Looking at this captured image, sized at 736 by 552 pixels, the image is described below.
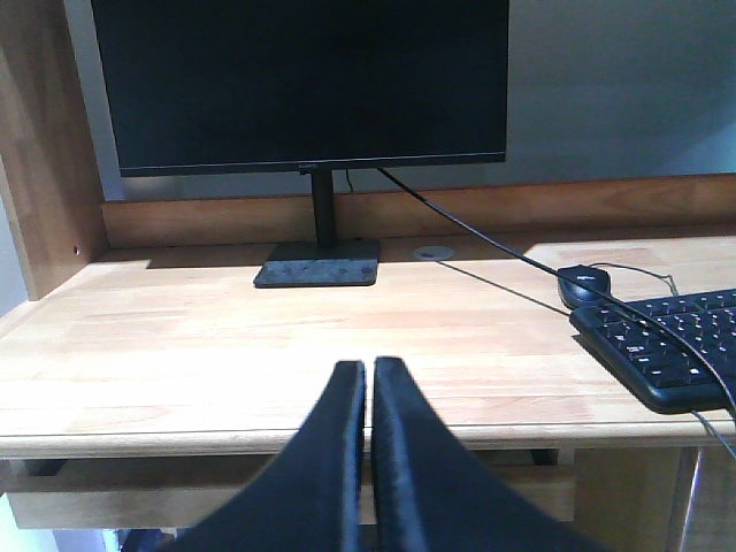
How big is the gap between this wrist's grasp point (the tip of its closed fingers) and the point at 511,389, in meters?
0.447

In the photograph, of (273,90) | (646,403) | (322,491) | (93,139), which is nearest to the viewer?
(322,491)

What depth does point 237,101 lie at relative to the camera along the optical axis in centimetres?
76.1

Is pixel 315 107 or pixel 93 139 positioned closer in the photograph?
pixel 315 107

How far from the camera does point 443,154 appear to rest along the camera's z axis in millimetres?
772

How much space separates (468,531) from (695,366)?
53.2 cm

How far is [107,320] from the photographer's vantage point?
0.723 meters

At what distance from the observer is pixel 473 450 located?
0.497 metres

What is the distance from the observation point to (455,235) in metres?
0.958

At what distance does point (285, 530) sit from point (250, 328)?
0.636m

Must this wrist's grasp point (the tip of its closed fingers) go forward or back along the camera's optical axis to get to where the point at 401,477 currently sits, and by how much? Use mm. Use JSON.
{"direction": "back", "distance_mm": 45}

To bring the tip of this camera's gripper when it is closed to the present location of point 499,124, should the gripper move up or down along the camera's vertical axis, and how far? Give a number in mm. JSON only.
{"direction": "up", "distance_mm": 205}

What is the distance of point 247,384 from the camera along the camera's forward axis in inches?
22.33

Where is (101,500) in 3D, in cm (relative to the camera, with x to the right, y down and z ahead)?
(-25.0, 22.7, 53.6)

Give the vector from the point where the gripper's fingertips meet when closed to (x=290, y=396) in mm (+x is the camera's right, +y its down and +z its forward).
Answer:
(-76, 102, 424)

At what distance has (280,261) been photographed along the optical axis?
2.844ft

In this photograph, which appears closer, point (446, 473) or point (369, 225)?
point (446, 473)

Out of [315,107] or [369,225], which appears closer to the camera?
[315,107]

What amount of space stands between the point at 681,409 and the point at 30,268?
792 mm

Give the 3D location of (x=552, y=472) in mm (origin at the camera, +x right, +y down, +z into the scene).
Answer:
(164, 193, 518)

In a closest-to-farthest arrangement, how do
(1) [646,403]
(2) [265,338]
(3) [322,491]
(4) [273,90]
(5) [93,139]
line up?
(3) [322,491] < (1) [646,403] < (2) [265,338] < (4) [273,90] < (5) [93,139]

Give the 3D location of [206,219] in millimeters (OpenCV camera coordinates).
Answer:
(-278, -65, 972)

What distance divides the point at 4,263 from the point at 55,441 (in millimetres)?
405

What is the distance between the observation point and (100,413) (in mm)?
535

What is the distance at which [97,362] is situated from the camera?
24.49 inches

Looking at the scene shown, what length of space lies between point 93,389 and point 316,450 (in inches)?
22.42

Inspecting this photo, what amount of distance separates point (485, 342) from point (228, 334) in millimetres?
296
